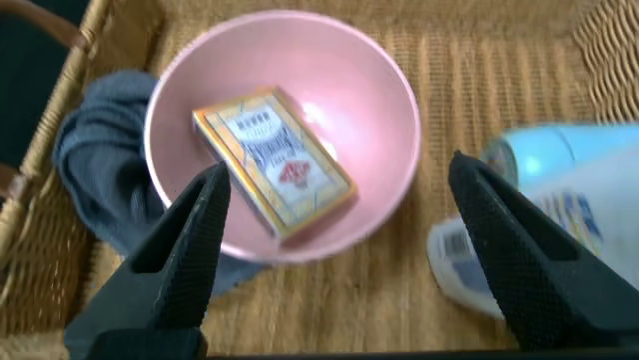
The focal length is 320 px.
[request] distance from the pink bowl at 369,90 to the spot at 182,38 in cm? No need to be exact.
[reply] about 19 cm
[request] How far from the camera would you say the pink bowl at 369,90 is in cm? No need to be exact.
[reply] about 22 cm
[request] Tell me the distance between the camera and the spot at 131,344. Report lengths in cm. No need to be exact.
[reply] about 6 cm
